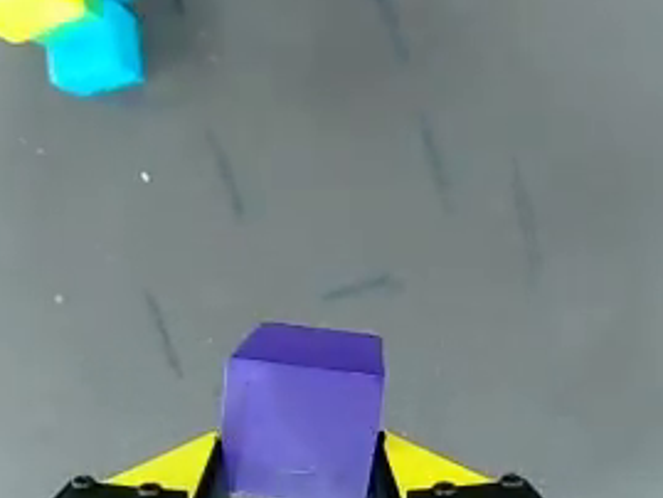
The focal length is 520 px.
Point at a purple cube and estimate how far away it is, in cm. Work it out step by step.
Pixel: (304, 408)
Edge pixels: (223, 407), (379, 425)
Apparent size = √((379 − 223)² + (425 − 407)²) = 157 px
Real size ≈ 2.9 cm
Distance = focal length × real size ÷ apparent size = 520 × 2.9 ÷ 157 = 9.6 cm
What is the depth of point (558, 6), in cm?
19.9
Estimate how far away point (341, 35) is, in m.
0.204
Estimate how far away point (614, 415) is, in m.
0.217
